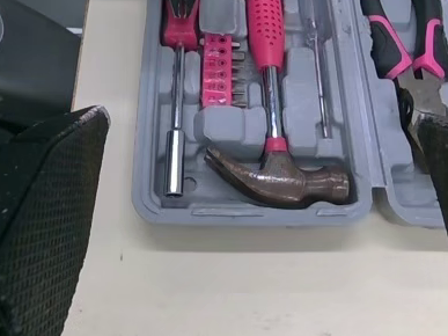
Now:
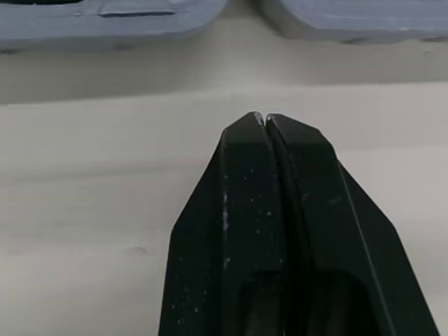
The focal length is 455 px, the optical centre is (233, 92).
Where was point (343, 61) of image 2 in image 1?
[422, 236]
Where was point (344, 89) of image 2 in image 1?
[424, 251]
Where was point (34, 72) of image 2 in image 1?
[276, 237]
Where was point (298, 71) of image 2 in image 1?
[399, 241]
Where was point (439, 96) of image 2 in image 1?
out of view
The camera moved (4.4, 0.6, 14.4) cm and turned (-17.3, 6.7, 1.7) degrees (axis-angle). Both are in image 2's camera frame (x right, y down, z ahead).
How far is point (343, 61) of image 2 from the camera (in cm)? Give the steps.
Match in image 1: (422, 236)
Lens distortion: small
Without the rotation = (422, 236) rotated by (17.3, -6.7, -1.7) degrees = (357, 87)
Shift in y = 87 − 61 = 26 px
Pixels from centre = 87 − 92 = -5 px
Depth = (focal length × move down − pixels from centre × move ahead) / shift = (455 × 0.6 − (-5) × 14.4) / 26 = (273 − (-72)) / 26 = 345 / 26 = 13.3 cm
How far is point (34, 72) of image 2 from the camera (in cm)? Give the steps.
Match in image 1: (276, 237)
Lens distortion: small
Without the rotation = (276, 237) rotated by (17.3, -6.7, -1.7) degrees = (224, 94)
Shift in x = 224 − 34 = 190 px
Pixels from centre = 224 − 233 = -9 px
Depth = (focal length × move right − pixels from centre × move ahead) / shift = (455 × 4.4 − (-9) × 14.4) / 190 = (2002 − (-129.6)) / 190 = 2131.6 / 190 = 11.2 cm
